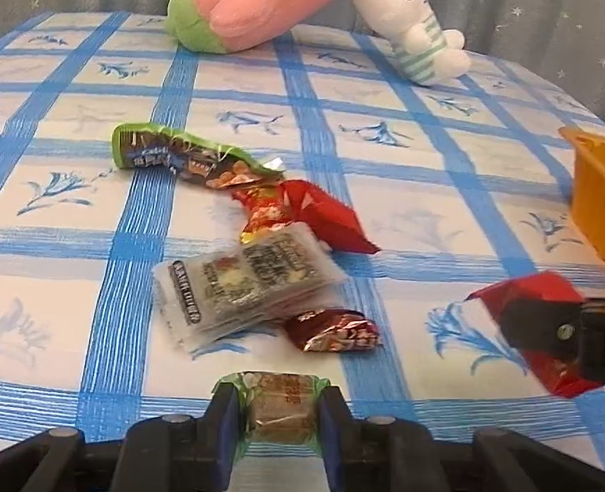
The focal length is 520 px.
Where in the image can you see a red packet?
[522, 290]

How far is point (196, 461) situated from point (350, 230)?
0.198 metres

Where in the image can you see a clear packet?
(247, 283)

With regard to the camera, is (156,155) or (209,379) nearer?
(209,379)

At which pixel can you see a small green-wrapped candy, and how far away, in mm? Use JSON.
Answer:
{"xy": [280, 401], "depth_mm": 140}

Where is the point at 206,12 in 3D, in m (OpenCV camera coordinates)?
(-0.093, -0.232, 0.473)

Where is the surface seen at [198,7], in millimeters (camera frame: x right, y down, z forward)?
(-102, -241, 478)

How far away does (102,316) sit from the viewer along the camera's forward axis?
0.227 metres

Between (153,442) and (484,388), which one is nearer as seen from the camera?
(153,442)

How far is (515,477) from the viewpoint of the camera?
7.4cm

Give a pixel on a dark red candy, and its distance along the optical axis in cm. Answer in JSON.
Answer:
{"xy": [338, 332], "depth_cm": 22.3}

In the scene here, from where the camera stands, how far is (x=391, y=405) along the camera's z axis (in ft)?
0.707

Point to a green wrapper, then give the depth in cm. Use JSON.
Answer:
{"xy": [170, 157], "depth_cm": 31.4}

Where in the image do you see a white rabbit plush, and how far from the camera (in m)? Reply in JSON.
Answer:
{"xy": [407, 18], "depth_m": 0.503}

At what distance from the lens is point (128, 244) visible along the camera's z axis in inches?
10.61

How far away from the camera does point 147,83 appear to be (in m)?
0.447

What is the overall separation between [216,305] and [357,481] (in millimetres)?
139

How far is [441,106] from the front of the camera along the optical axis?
1.717 ft

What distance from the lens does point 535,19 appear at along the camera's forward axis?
2.639 feet

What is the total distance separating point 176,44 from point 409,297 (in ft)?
1.409

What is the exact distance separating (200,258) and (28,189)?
0.467ft

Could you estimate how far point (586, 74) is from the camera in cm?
84.8

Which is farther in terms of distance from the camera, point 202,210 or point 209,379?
point 202,210
